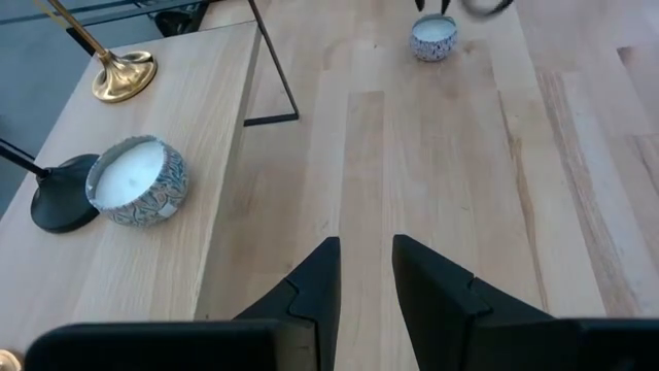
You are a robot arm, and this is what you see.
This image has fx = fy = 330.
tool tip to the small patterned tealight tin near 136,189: 17 centimeters.
